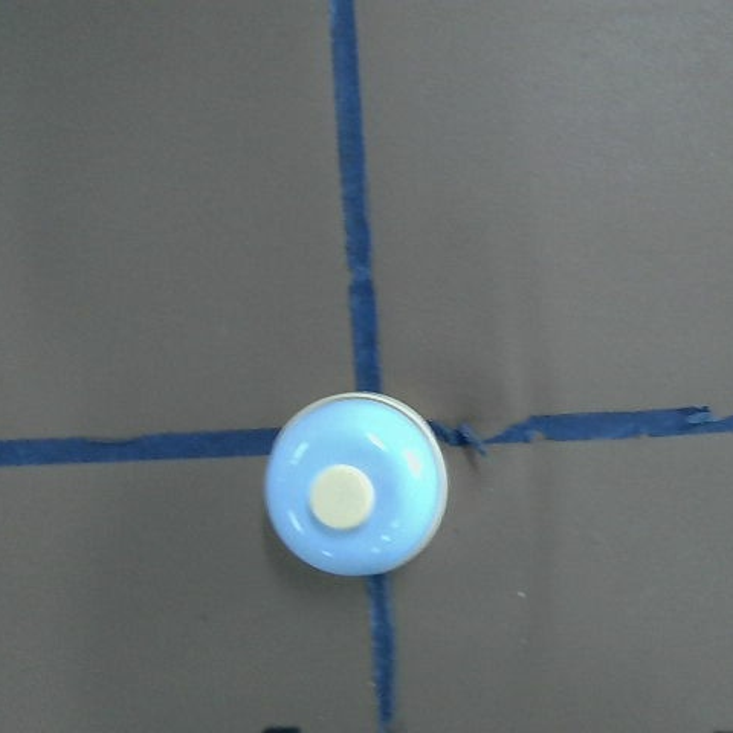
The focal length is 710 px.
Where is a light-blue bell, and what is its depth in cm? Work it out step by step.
Position in the image: (356, 472)
Opposite edges: (356, 393), (356, 574)
Size in the image = 574 − 393 = 181 px
Physical size ≈ 6.1 cm
Distance = focal length × physical size ÷ size in the image = 710 × 6.1 ÷ 181 = 23.9 cm
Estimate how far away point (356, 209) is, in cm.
26.9
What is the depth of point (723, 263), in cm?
26.2
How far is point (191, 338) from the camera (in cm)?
27.0
